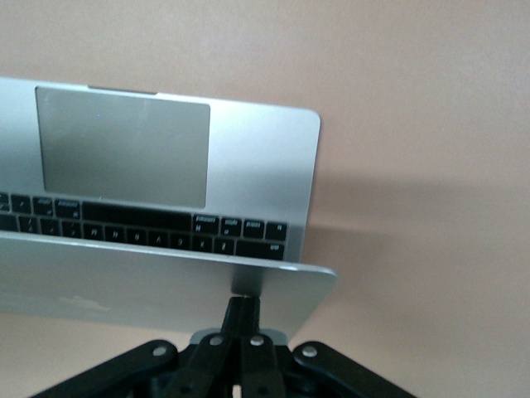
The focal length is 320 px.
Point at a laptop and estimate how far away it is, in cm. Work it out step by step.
Location: (183, 188)
Edge pixels: (153, 325), (176, 95)
Apparent size = sqrt((176 - 153)^2 + (325 - 95)^2) = 231 px
Actual size: about 17.6 cm
Distance = focal length * actual size / apparent size = 320 * 17.6 / 231 = 24.4 cm
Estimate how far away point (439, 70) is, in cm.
24.3
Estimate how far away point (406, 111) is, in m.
0.251
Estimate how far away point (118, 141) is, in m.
0.254
